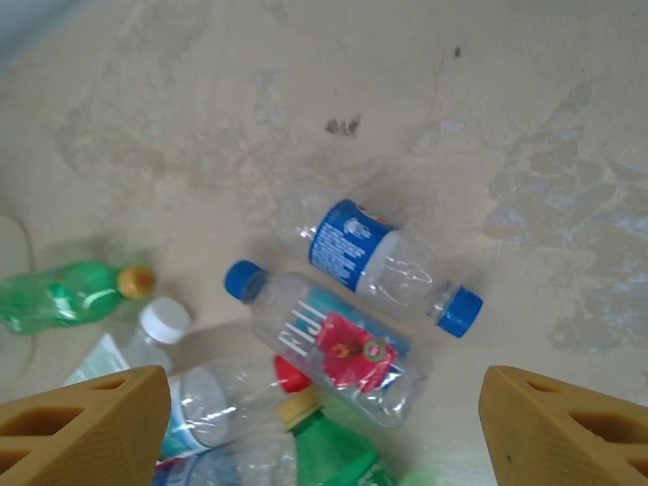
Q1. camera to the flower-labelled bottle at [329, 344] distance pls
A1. I'd estimate 25.5 centimeters.

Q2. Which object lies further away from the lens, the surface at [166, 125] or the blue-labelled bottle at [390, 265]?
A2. Probably the surface at [166, 125].

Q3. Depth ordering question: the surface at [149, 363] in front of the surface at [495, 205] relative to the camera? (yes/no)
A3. No

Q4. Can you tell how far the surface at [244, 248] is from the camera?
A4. Its depth is about 35.3 centimeters.

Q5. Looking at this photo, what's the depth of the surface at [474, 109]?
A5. Looks like 28.5 centimeters.

